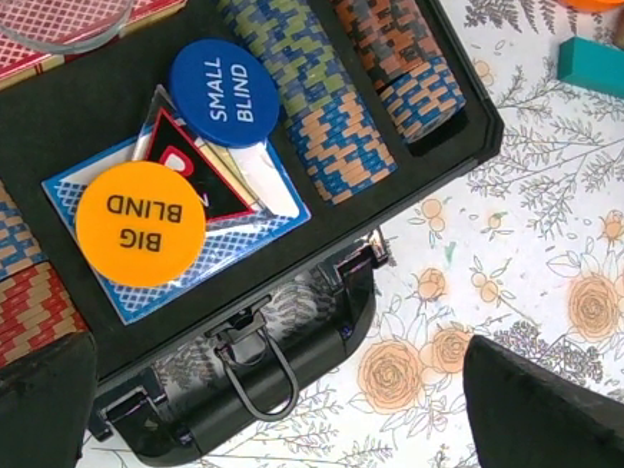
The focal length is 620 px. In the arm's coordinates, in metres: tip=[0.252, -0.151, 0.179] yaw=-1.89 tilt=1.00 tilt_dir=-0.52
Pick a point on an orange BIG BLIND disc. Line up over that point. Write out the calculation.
Orange BIG BLIND disc: at (139, 221)
Spot straight below the gripper: (197, 340)
Error right in the image: about -0.027 m
Error up in the image: about 0.046 m
Image right, in the arm's axes = (cos(yaw), sin(yaw)) = (cos(-1.89), sin(-1.89)) = (-0.314, -0.949)
Image up, in the arm's axes = (-sin(yaw), cos(yaw)) = (0.949, -0.314)
Move = error right * image right + error up * image up = -0.027 * (-0.314, -0.949) + 0.046 * (0.949, -0.314) = (0.052, 0.011) m
Target = tip + move = (0.252, -0.151) + (0.052, 0.011) = (0.304, -0.140) m
Length of the move = sqrt(0.052^2 + 0.011^2) = 0.053 m
Lined up before moving (within 0.02 m)? 0.053 >= 0.02, so no
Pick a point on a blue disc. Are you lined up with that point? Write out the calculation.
Blue disc: at (223, 88)
Spot straight below the gripper: (197, 340)
Error right in the image: about 0.006 m
Error up in the image: about 0.103 m
Image right, in the arm's axes = (cos(yaw), sin(yaw)) = (cos(-1.89), sin(-1.89)) = (-0.314, -0.949)
Image up, in the arm's axes = (-sin(yaw), cos(yaw)) = (0.949, -0.314)
Move = error right * image right + error up * image up = 0.006 * (-0.314, -0.949) + 0.103 * (0.949, -0.314) = (0.096, -0.038) m
Target = tip + move = (0.252, -0.151) + (0.096, -0.038) = (0.348, -0.189) m
Length of the move = sqrt(0.096^2 + (-0.038)^2) = 0.103 m
Lined up (within 0.02 m)? 0.103 >= 0.02, so no
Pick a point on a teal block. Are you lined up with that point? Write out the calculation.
Teal block: at (598, 66)
Spot straight below the gripper: (197, 340)
Error right in the image: about 0.256 m
Error up in the image: about 0.170 m
Image right, in the arm's axes = (cos(yaw), sin(yaw)) = (cos(-1.89), sin(-1.89)) = (-0.314, -0.949)
Image up, in the arm's axes = (-sin(yaw), cos(yaw)) = (0.949, -0.314)
Move = error right * image right + error up * image up = 0.256 * (-0.314, -0.949) + 0.170 * (0.949, -0.314) = (0.081, -0.296) m
Target = tip + move = (0.252, -0.151) + (0.081, -0.296) = (0.333, -0.447) m
Length of the move = sqrt(0.081^2 + (-0.296)^2) = 0.307 m
Lined up (within 0.02 m)? 0.307 >= 0.02, so no
